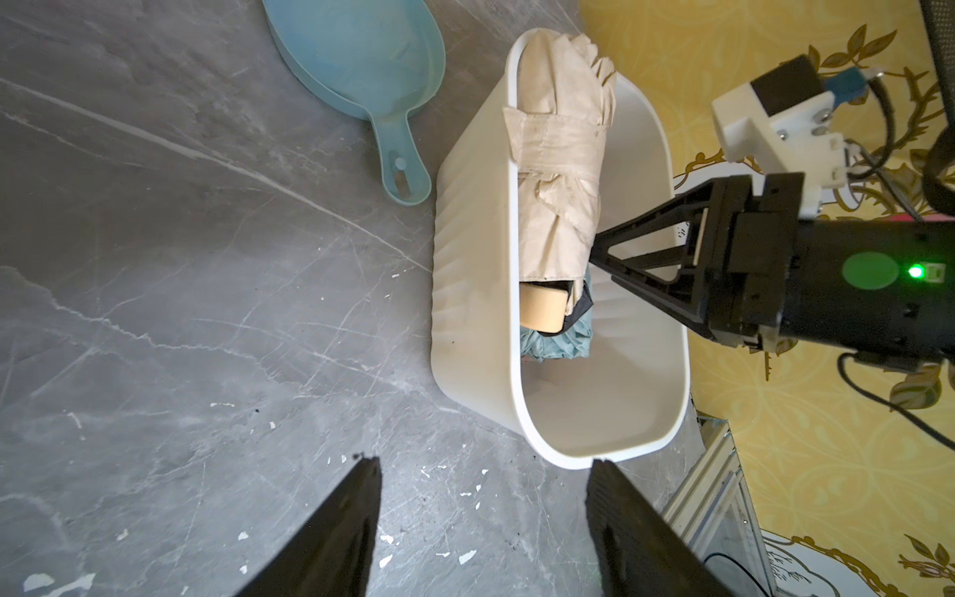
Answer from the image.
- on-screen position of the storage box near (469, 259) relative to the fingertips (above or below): above
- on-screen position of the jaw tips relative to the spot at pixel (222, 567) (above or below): above
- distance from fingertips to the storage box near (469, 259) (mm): 139
